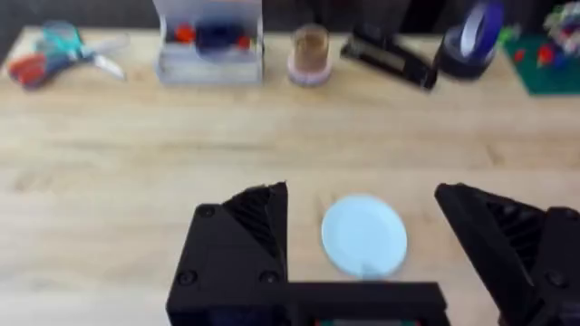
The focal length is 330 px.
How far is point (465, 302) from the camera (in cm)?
41.2
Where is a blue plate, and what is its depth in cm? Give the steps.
Location: (363, 227)
Opposite edges: (322, 236), (406, 236)
Span in the image = 406 - 322 = 84 px
Actual span ≈ 11.3 cm
Distance = focal length * actual span / span in the image = 330 * 11.3 / 84 = 44.4 cm
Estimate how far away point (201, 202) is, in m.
0.468
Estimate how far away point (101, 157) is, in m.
0.502
